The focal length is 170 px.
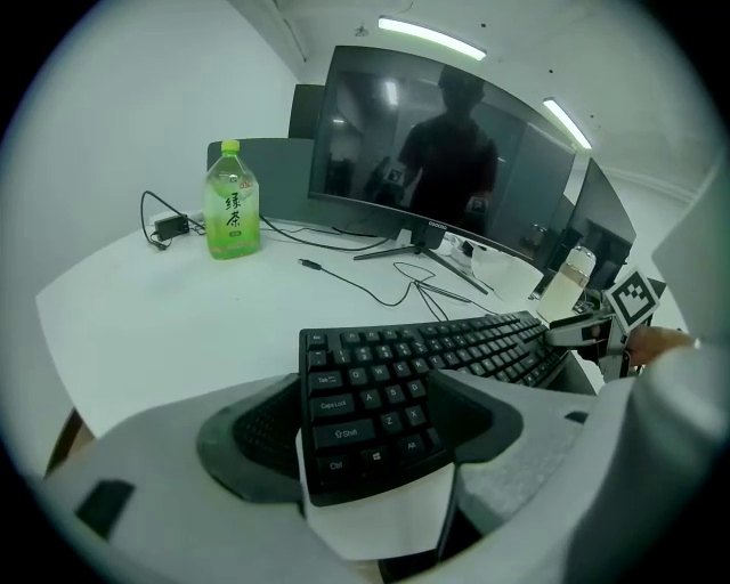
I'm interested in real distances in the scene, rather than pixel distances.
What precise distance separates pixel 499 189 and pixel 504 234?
110mm

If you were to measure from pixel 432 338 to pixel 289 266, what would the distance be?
0.842 feet

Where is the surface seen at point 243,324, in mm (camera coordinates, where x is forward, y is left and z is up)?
(165, 135, -38)

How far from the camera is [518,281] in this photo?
0.334 metres

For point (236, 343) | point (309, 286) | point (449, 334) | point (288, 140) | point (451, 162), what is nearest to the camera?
point (236, 343)

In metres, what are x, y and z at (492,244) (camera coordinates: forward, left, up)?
(0.368, -0.315, 0.114)

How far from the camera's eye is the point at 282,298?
217 mm

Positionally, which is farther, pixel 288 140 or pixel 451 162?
pixel 288 140

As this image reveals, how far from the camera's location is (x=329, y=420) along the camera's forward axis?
0.322 ft

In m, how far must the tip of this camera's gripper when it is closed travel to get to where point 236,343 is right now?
0.141

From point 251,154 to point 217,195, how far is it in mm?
320

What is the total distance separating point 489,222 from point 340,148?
0.373 meters

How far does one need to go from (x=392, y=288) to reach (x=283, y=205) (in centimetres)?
42.9

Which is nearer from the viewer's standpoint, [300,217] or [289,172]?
[289,172]

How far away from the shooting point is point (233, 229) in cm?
24.0

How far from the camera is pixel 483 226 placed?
1.144 ft

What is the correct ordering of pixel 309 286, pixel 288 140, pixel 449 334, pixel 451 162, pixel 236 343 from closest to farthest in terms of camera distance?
pixel 236 343 < pixel 449 334 < pixel 309 286 < pixel 451 162 < pixel 288 140

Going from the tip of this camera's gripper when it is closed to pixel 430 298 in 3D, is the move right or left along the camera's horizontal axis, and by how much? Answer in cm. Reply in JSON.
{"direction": "right", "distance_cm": 10.6}

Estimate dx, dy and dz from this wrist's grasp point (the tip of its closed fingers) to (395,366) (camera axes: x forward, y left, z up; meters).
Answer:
(0.027, -0.016, -0.011)

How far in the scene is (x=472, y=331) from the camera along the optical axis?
0.632ft

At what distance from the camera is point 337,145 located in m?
0.291

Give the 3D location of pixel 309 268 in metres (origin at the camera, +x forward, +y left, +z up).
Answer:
(0.298, 0.101, 0.038)

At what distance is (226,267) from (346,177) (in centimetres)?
29.4

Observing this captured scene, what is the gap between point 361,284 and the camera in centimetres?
28.7

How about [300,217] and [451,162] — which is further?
[300,217]

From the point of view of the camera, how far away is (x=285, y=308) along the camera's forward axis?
0.202 metres

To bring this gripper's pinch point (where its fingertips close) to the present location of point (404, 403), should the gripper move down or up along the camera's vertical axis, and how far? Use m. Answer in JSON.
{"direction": "down", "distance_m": 0.037}
